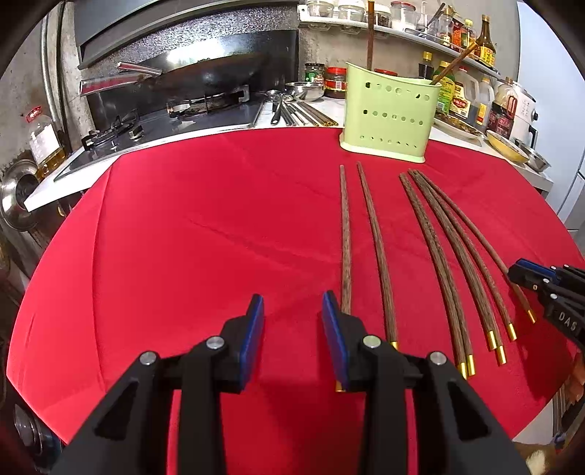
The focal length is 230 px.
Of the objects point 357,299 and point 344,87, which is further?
point 344,87

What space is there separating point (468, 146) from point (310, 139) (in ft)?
1.471

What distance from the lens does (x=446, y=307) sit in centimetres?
14.0

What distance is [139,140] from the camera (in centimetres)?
41.2

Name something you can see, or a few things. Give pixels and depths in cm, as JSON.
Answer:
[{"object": "wok", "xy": [205, 72], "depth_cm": 35.4}]

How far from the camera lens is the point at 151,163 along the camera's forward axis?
0.317 metres

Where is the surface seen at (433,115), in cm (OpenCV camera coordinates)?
(20.9, -19.3, 24.2)

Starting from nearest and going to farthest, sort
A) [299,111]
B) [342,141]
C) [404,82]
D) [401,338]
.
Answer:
[401,338], [404,82], [342,141], [299,111]

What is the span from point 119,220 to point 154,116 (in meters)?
0.633

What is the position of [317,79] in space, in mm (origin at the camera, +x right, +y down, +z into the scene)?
(84, -548, 588)

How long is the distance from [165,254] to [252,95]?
0.666 metres

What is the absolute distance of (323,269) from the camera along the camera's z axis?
0.558 feet

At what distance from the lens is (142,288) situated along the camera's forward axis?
0.158 metres

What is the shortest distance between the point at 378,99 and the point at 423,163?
0.416 ft

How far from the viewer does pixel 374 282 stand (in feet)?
0.529

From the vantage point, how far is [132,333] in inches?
5.14

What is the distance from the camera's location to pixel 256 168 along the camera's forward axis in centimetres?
27.6

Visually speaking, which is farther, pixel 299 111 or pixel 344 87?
pixel 344 87
